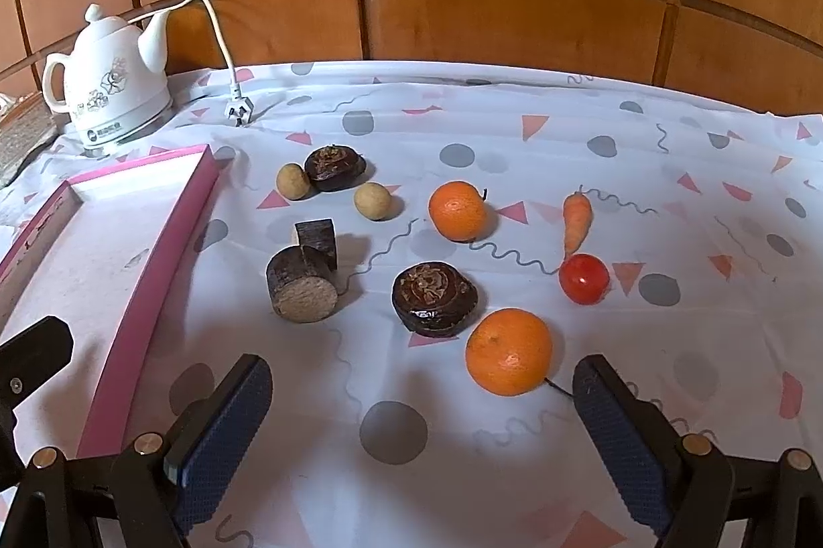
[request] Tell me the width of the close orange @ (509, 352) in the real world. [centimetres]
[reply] 3.9 cm
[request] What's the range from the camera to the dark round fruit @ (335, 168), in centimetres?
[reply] 30.4 cm
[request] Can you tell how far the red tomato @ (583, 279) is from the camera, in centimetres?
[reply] 21.8 cm
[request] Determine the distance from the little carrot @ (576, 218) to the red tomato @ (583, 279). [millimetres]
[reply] 67 mm
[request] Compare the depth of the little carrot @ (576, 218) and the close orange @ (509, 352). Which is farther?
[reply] the little carrot
